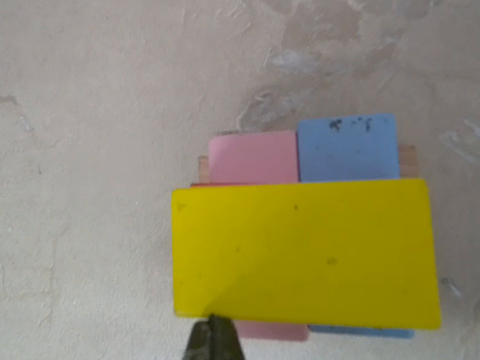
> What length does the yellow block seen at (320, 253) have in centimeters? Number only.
5.9
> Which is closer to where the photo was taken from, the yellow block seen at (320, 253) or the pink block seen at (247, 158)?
yellow block
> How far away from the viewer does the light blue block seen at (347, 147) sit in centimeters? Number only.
11.9
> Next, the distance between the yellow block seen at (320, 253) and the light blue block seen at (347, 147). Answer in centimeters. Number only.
4.0
